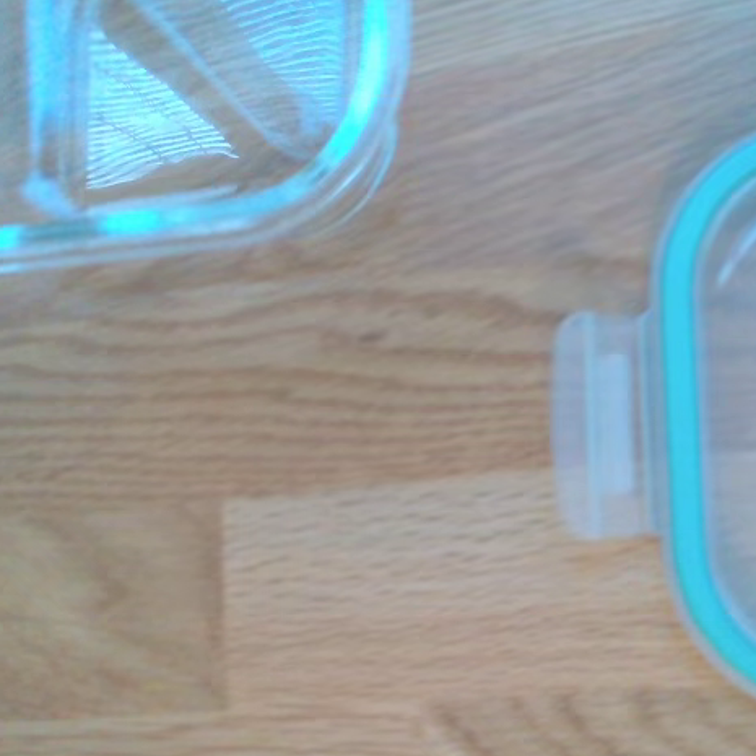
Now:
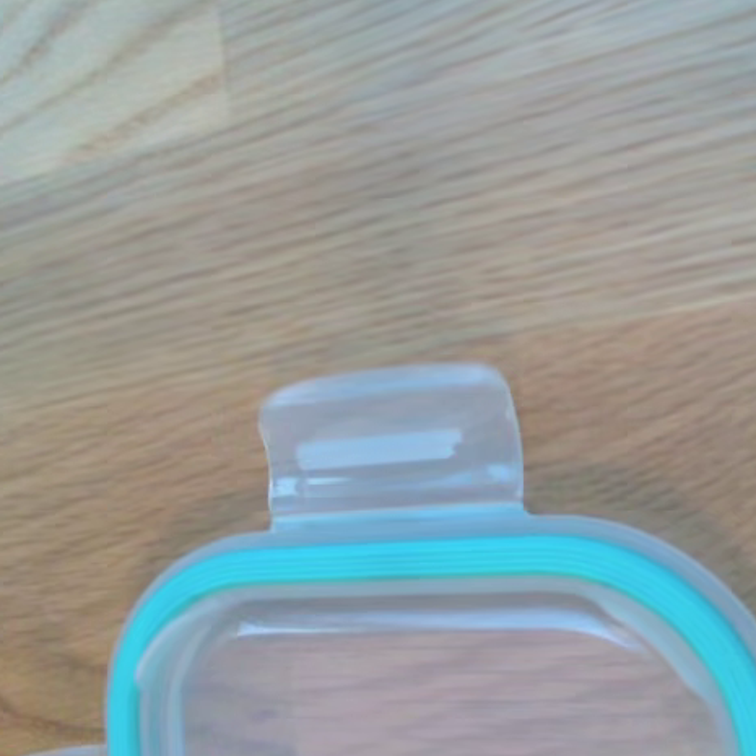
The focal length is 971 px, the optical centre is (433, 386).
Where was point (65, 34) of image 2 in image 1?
out of view
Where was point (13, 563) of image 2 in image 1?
[529, 179]
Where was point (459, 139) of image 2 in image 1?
out of view
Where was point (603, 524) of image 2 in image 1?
out of view
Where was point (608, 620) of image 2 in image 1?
out of view
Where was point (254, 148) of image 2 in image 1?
out of view
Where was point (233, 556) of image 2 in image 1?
out of view
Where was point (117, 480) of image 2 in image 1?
[645, 100]
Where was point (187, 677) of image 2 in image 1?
[722, 253]
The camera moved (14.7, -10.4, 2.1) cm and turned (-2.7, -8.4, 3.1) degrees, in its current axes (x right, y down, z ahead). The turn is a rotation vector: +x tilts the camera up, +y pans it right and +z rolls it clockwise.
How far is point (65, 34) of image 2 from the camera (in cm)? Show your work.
In image 1: out of view, so can't triangulate
Depth ~ 21.0 cm
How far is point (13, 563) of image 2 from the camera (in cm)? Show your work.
In image 1: (529, 179)
Lens distortion: small
With the camera's turn undone = (529, 179) rotated by (2.7, 8.4, -3.1) degrees = (665, 116)
Shift in x = 665 - 13 = 652 px
Pixels from centre = 665 - 433 = 232 px
Depth = (focal length * move right - pixels from centre * move ahead) / shift = (971 * 14.7 - 232 * 2.1) / 652 = (14273.7 - 487.2) / 652 = 13786.5 / 652 = 21.1 cm
